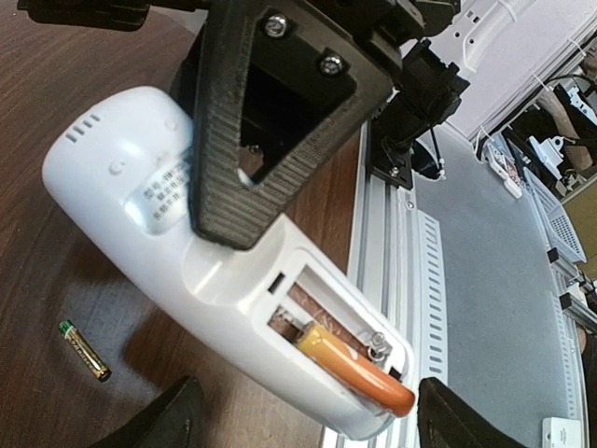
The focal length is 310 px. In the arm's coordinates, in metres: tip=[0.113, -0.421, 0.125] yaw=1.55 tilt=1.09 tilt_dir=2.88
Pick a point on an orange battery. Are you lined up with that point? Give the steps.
Orange battery: pixel (334, 357)
Spot straight below the gripper: (309, 396)
Offset right in the image ≈ -0.002 m
Offset up in the image ≈ 0.009 m
Image right, in the arm's axes = (cos(yaw), sin(yaw)) = (cos(1.55), sin(1.55)) = (0.021, 1.000)
Image up, in the arm's axes = (-sin(yaw), cos(yaw)) = (-1.000, 0.021)
Move = offset right × image right + offset up × image up = -0.002 × (0.021, 1.000) + 0.009 × (-1.000, 0.021) = (-0.009, -0.002) m
Goal = tip + move = (0.113, -0.421) + (-0.009, -0.002) = (0.104, -0.423) m
Distance to move = √((-0.009)² + (-0.002)²) = 0.009 m
Lined up (within 0.02 m)? 0.009 < 0.02, so yes
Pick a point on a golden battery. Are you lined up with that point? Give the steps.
Golden battery: pixel (88, 355)
Spot straight below the gripper: (309, 396)
Offset right in the image ≈ -0.097 m
Offset up in the image ≈ 0.014 m
Image right, in the arm's axes = (cos(yaw), sin(yaw)) = (cos(1.55), sin(1.55)) = (0.021, 1.000)
Image up, in the arm's axes = (-sin(yaw), cos(yaw)) = (-1.000, 0.021)
Move = offset right × image right + offset up × image up = -0.097 × (0.021, 1.000) + 0.014 × (-1.000, 0.021) = (-0.016, -0.097) m
Goal = tip + move = (0.113, -0.421) + (-0.016, -0.097) = (0.097, -0.518) m
Distance to move = √((-0.016)² + (-0.097)²) = 0.098 m
Lined up (within 0.02 m)? 0.098 ≥ 0.02, so no
